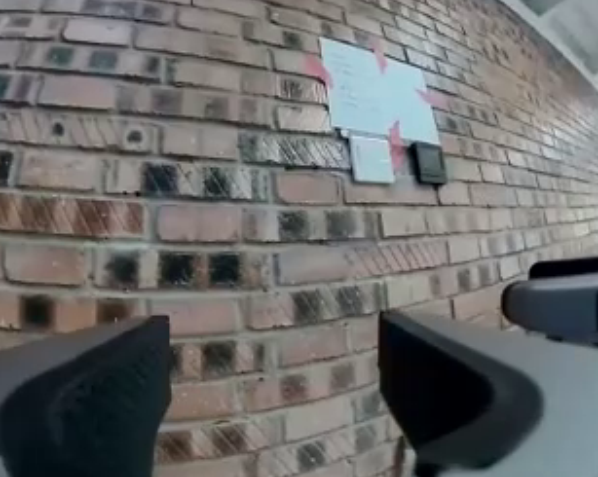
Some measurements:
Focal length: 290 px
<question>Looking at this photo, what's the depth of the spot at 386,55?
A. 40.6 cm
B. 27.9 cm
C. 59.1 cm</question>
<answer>C</answer>
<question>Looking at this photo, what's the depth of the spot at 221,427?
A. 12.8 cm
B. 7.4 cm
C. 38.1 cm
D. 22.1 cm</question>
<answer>C</answer>
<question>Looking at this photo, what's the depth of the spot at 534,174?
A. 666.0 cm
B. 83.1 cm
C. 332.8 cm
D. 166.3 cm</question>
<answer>B</answer>
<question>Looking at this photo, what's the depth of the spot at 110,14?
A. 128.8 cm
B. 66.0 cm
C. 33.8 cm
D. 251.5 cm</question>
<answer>C</answer>
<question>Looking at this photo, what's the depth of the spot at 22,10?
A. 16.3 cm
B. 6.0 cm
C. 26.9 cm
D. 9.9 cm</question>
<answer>C</answer>
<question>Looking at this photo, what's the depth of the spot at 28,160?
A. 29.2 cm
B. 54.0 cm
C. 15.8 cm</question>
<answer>A</answer>
